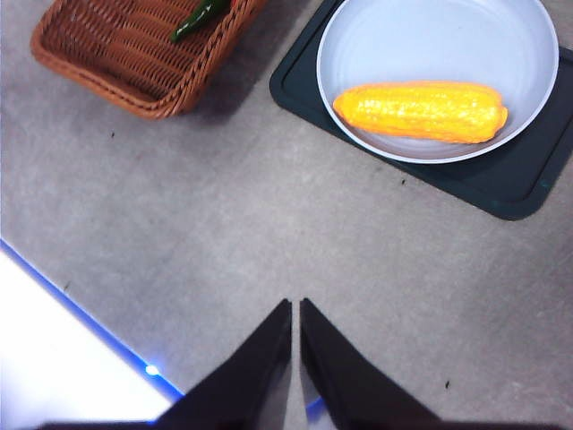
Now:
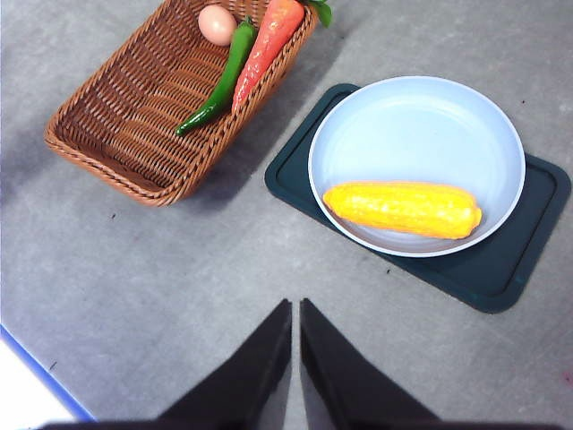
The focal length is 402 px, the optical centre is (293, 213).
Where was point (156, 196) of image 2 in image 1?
[153, 107]
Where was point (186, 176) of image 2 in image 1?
[184, 84]
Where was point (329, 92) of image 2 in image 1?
out of view
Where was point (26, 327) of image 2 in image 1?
[36, 249]
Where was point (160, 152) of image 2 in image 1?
[156, 62]
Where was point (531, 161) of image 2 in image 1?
[567, 56]
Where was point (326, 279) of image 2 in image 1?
[337, 192]
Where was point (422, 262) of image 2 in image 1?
[440, 170]
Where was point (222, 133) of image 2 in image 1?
[220, 34]
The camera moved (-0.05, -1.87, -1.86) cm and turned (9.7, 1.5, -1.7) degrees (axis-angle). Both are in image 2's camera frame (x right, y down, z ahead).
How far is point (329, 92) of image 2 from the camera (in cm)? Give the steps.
Same point in image 1: out of view, so can't triangulate
Depth by eye ≈ 46.9 cm
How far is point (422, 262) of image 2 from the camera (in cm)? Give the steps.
Same point in image 1: (440, 170)
Lens distortion: small
With the camera's turn undone = (440, 170) rotated by (-9.7, -1.5, 1.7) degrees = (428, 243)
Parallax in y = 243 - 262 = -19 px
Pixels from centre = 243 - 213 = 30 px
Depth = (focal length * move down - pixels from centre * move ahead) / parallax = (402 * (-1.87) - 30 * (-1.86)) / (-19) = (-751.74 - (-55.8)) / (-19) = -695.94 / (-19) = 36.6 cm
